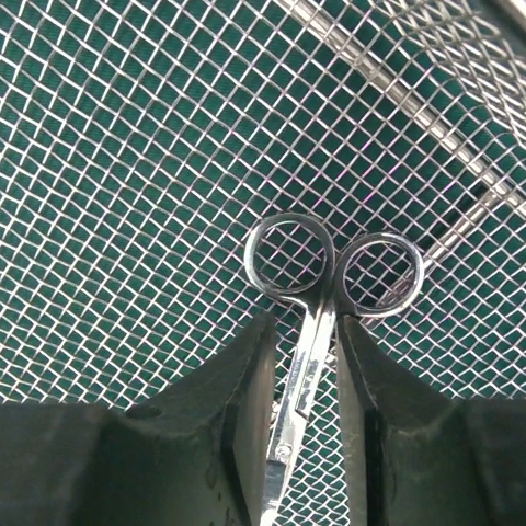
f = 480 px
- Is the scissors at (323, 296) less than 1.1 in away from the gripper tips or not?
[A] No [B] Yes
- B
